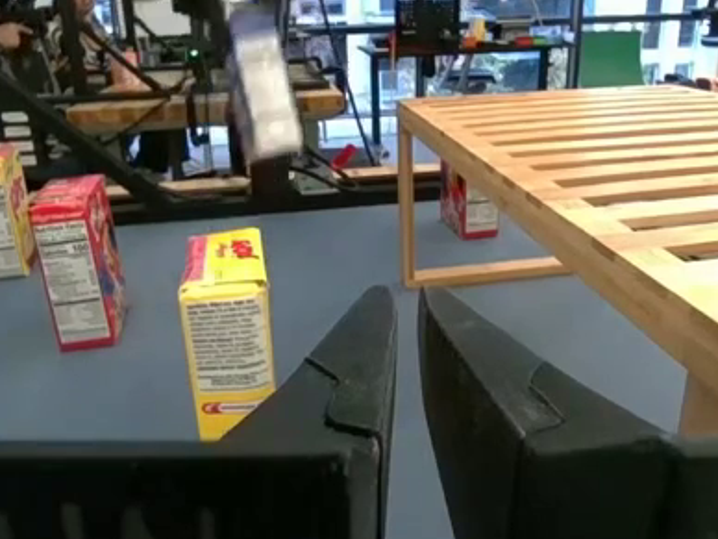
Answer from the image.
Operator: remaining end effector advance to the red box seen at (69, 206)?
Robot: 314 millimeters
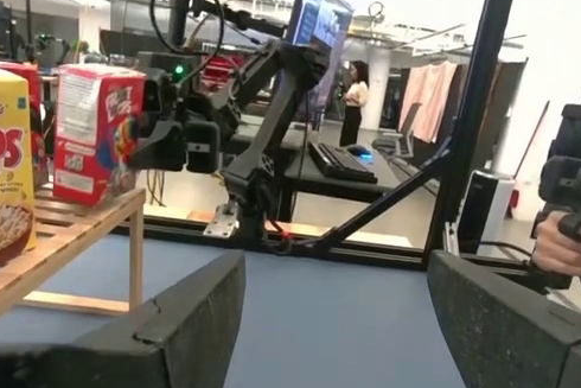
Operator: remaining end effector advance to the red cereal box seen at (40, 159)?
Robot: 284 millimeters
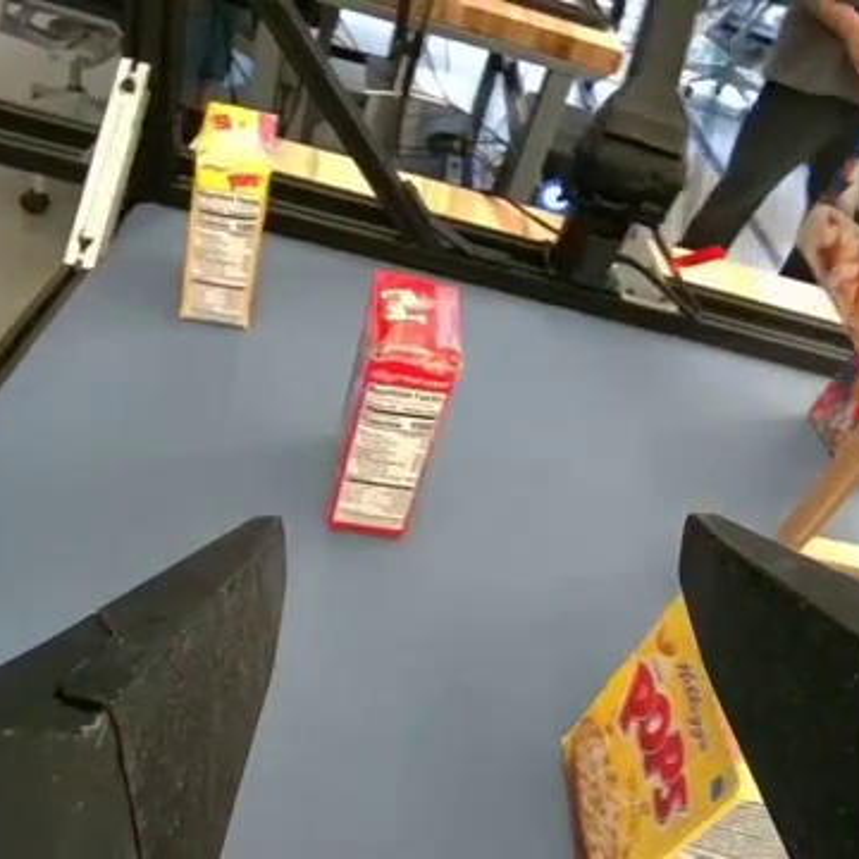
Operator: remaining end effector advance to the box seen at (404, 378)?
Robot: 240 millimeters
